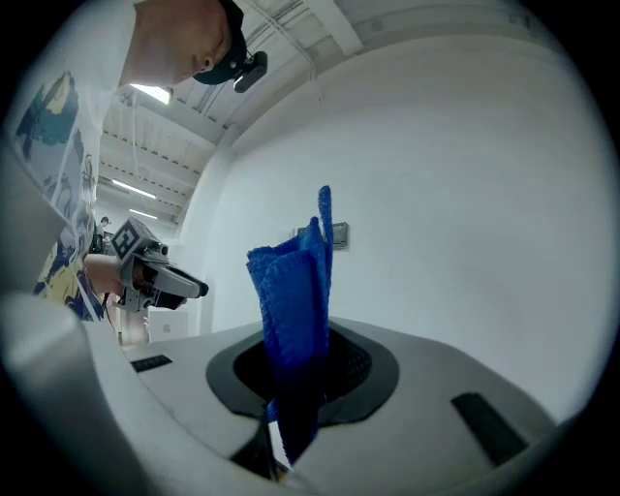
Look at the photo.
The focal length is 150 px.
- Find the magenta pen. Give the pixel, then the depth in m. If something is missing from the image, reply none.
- none
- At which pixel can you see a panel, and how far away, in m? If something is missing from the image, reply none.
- 340,234, 0.479 m
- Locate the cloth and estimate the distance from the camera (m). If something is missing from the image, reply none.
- 291,290, 0.073 m
